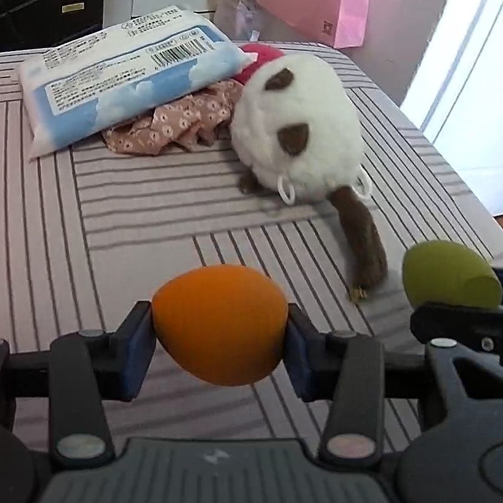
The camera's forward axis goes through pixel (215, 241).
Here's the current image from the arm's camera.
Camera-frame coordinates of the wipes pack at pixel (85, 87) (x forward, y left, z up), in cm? (26.5, 7.8, 7.2)
